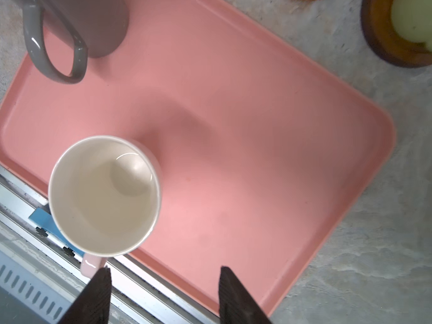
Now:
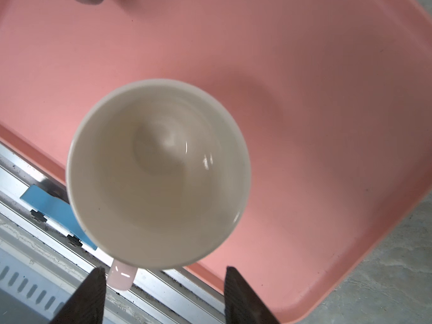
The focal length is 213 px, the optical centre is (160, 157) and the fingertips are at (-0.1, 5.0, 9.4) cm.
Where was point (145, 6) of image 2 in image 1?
[116, 75]
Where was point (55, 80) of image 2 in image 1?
[55, 129]
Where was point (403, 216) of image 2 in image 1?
[335, 226]
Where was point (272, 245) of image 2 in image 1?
[232, 253]
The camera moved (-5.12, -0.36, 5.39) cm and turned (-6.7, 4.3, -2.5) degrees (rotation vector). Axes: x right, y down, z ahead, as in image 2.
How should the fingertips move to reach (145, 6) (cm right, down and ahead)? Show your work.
Match in image 1: (116, 75)
Lens distortion: small
Without the rotation = (116, 75) rotated by (6.7, -4.3, 2.5) degrees = (101, 41)
Disparity in x = 101 - 145 = -44 px
Pixels from centre = 101 - 160 = -59 px
Depth = (focal length × move right - pixels from centre × move ahead) / disparity = (213 × (-5.12) - (-59) × 5.39) / (-44) = (-1090.56 - (-318.01)) / (-44) = -772.55 / (-44) = 17.6 cm
Right of the camera ≈ -1.2 cm
Down from the camera ≈ -11.8 cm
From the fingertips = (right, down, depth) - fingertips = (-1.2, -11.8, 17.6) - (-0.1, 5.0, 9.4) = (-1.1, -16.8, 8.2) cm
If I closed now, would that point be between the fingertips? no
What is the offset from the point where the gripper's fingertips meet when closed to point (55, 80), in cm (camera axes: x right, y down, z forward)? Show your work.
Match in image 1: (55, 129)
Lens distortion: small
Without the rotation = (55, 129) rotated by (6.7, -4.3, 2.5) degrees = (33, 96)
Disparity in x = 33 - 55 = -22 px
Pixels from centre = 33 - 160 = -127 px
Depth = (focal length × move right - pixels from centre × move ahead) / disparity = (213 × (-5.12) - (-127) × 5.39) / (-22) = (-1090.56 - (-684.53)) / (-22) = -406.03 / (-22) = 18.5 cm
Right of the camera ≈ -9.0 cm
Down from the camera ≈ -6.3 cm
From the fingertips = (right, down, depth) - fingertips = (-9.0, -6.3, 18.5) - (-0.1, 5.0, 9.4) = (-8.9, -11.3, 9.1) cm
If I closed now, would that point be between the fingertips? no
